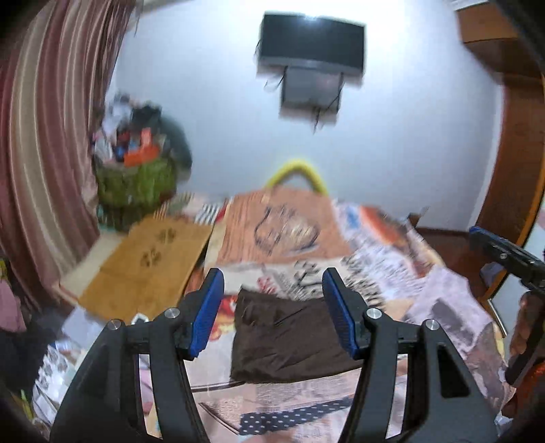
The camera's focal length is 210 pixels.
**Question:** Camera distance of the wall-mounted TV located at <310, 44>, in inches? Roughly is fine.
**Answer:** 40 in

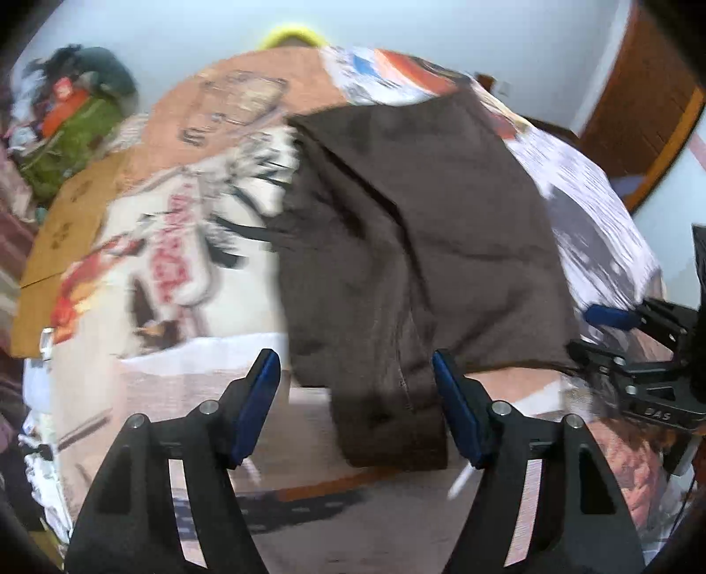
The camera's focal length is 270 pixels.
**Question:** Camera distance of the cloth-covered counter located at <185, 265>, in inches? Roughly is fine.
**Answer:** 7 in

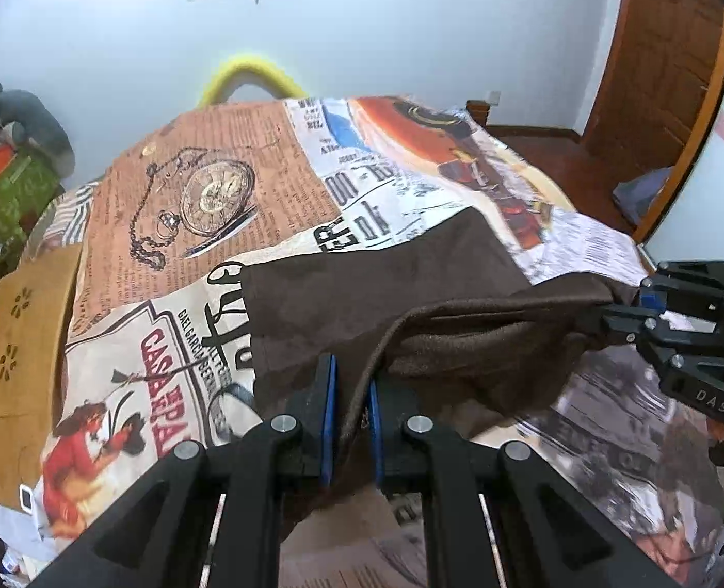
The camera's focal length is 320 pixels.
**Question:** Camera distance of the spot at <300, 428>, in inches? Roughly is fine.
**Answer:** 3 in

